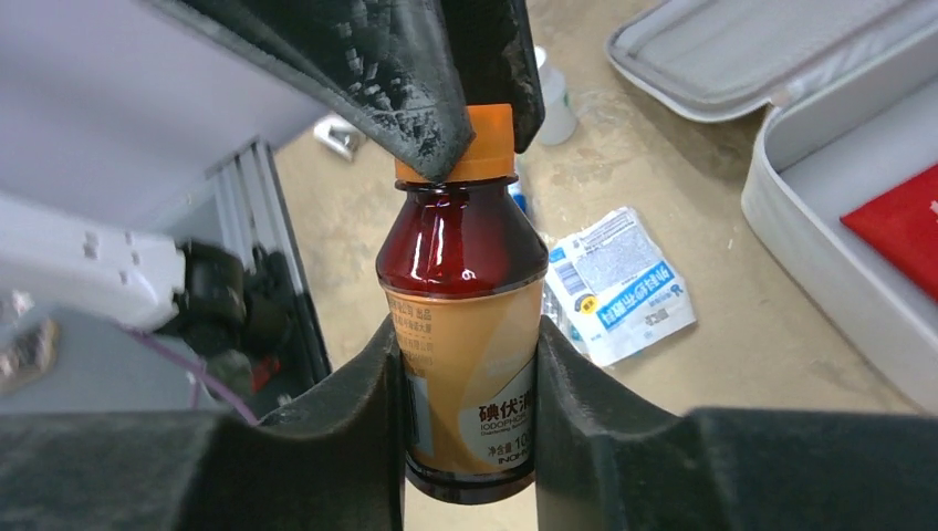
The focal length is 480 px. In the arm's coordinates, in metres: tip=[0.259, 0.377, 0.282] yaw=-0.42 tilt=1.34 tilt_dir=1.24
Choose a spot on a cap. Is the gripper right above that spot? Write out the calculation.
Cap: at (487, 160)
Going straight down, the gripper lands at: (472, 322)
Error right in the picture: about 0.025 m
Error up in the picture: about 0.015 m
Picture right, in the arm's axes = (cos(yaw), sin(yaw)) = (cos(-0.42), sin(-0.42)) = (0.913, -0.408)
Picture up, in the arm's axes = (-sin(yaw), cos(yaw)) = (0.408, 0.913)
Move = error right * picture right + error up * picture up = 0.025 * (0.913, -0.408) + 0.015 * (0.408, 0.913) = (0.029, 0.003) m
New position = tip + move = (0.259, 0.377) + (0.029, 0.003) = (0.288, 0.380) m
Distance to move = sqrt(0.029^2 + 0.003^2) = 0.029 m
Lined up (within 0.02 m)? 0.029 >= 0.02, so no
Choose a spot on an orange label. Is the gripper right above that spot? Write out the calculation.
Orange label: at (467, 340)
Going straight down, the gripper lands at: (472, 322)
Error right in the picture: about 0.014 m
Error up in the picture: about -0.018 m
Picture right, in the arm's axes = (cos(yaw), sin(yaw)) = (cos(-0.42), sin(-0.42)) = (0.913, -0.408)
Picture up, in the arm's axes = (-sin(yaw), cos(yaw)) = (0.408, 0.913)
Move = error right * picture right + error up * picture up = 0.014 * (0.913, -0.408) + (-0.018) * (0.408, 0.913) = (0.005, -0.022) m
New position = tip + move = (0.259, 0.377) + (0.005, -0.022) = (0.264, 0.355) m
Distance to move = sqrt(0.005^2 + (-0.022)^2) = 0.023 m
Lined up (within 0.02 m)? 0.023 >= 0.02, so no
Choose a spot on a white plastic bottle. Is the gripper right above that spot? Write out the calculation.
White plastic bottle: at (558, 127)
Going straight down, the gripper lands at: (472, 322)
Error right in the picture: about -0.006 m (measured parallel to the ground, though from here the point appears right of the landing spot)
Error up in the picture: about 0.272 m
Picture right, in the arm's axes = (cos(yaw), sin(yaw)) = (cos(-0.42), sin(-0.42)) = (0.913, -0.408)
Picture up, in the arm's axes = (-sin(yaw), cos(yaw)) = (0.408, 0.913)
Move = error right * picture right + error up * picture up = -0.006 * (0.913, -0.408) + 0.272 * (0.408, 0.913) = (0.105, 0.251) m
New position = tip + move = (0.259, 0.377) + (0.105, 0.251) = (0.364, 0.628) m
Distance to move = sqrt(0.105^2 + 0.251^2) = 0.272 m
Lined up (within 0.02 m)? 0.272 >= 0.02, so no
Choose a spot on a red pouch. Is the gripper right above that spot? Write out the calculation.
Red pouch: at (894, 221)
Going straight down, the gripper lands at: (472, 322)
Error right in the picture: about 0.221 m
Error up in the picture: about 0.123 m
Picture right, in the arm's axes = (cos(yaw), sin(yaw)) = (cos(-0.42), sin(-0.42)) = (0.913, -0.408)
Picture up, in the arm's axes = (-sin(yaw), cos(yaw)) = (0.408, 0.913)
Move = error right * picture right + error up * picture up = 0.221 * (0.913, -0.408) + 0.123 * (0.408, 0.913) = (0.252, 0.022) m
New position = tip + move = (0.259, 0.377) + (0.252, 0.022) = (0.511, 0.399) m
Distance to move = sqrt(0.252^2 + 0.022^2) = 0.253 m
Lined up (within 0.02 m)? 0.253 >= 0.02, so no
